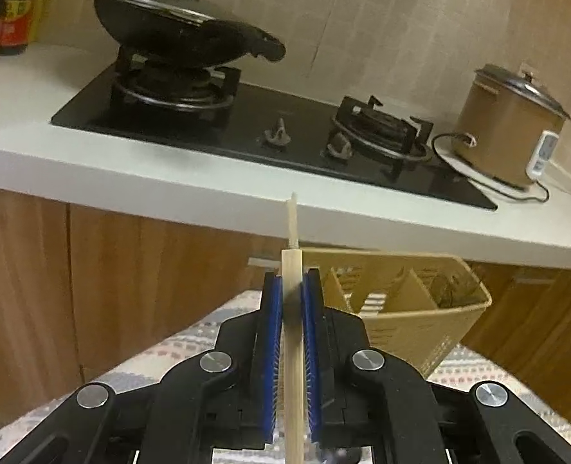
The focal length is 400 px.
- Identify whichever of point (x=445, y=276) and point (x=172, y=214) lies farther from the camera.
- point (x=172, y=214)
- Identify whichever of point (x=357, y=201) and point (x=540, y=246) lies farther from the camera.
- point (x=540, y=246)
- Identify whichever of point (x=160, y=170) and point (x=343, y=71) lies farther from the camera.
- point (x=343, y=71)
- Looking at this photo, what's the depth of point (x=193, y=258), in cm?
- approximately 48.9 cm
